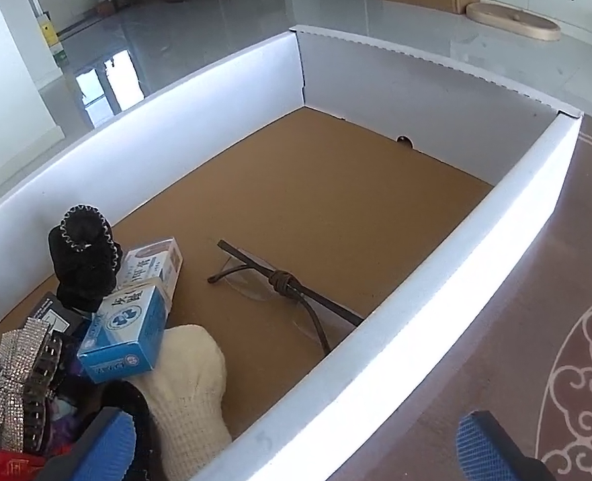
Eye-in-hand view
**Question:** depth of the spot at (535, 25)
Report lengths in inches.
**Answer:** Roughly 74.5 inches

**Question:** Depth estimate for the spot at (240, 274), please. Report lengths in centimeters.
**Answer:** Roughly 29.5 centimeters

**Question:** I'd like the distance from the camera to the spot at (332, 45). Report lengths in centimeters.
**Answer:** Roughly 36.8 centimeters

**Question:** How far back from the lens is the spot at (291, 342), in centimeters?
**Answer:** Roughly 25.0 centimeters

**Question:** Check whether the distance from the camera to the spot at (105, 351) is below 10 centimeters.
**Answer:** No

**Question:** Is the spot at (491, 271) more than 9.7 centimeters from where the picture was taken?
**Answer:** Yes

